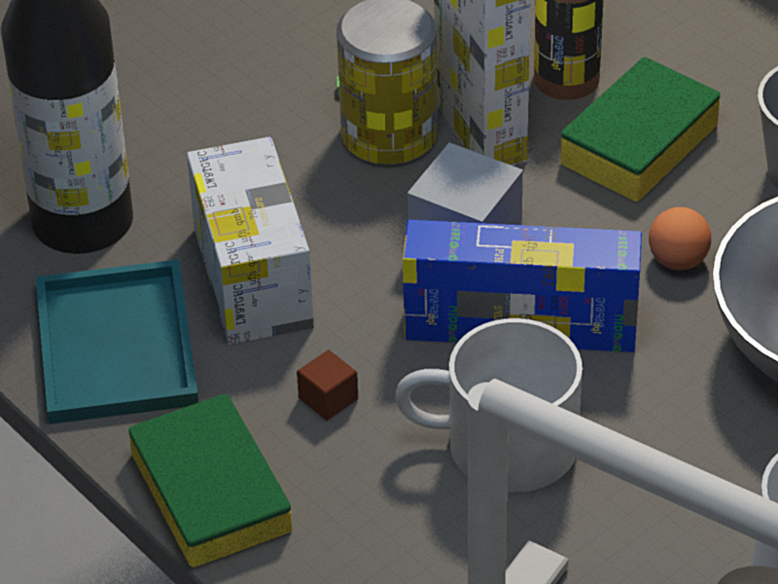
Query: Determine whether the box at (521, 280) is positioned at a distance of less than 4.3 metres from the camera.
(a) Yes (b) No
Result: (a)
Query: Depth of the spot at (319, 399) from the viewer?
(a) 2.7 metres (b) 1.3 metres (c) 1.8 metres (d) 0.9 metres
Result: (c)
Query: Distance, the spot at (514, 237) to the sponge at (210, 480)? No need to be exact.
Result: 0.3 metres
